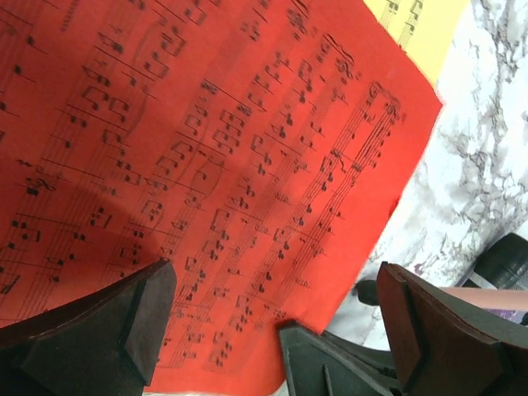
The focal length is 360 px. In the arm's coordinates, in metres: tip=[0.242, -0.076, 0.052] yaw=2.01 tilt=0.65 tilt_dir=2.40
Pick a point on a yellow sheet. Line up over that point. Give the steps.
Yellow sheet: pixel (422, 27)
Where the gripper would land: (235, 230)
Error right in the image ≈ 0.110 m
Error up in the image ≈ 0.077 m
Image right, in the arm's axes = (cos(yaw), sin(yaw)) = (cos(2.01), sin(2.01)) = (-0.425, 0.905)
Image up, in the arm's axes = (-sin(yaw), cos(yaw)) = (-0.905, -0.425)
Move = error right × image right + error up × image up = 0.110 × (-0.425, 0.905) + 0.077 × (-0.905, -0.425) = (-0.116, 0.067) m
Goal = tip + move = (0.242, -0.076) + (-0.116, 0.067) = (0.126, -0.009) m
Length of the move = √((-0.116)² + 0.067²) = 0.134 m
Lined up before the move (within 0.02 m)? 0.134 ≥ 0.02, so no
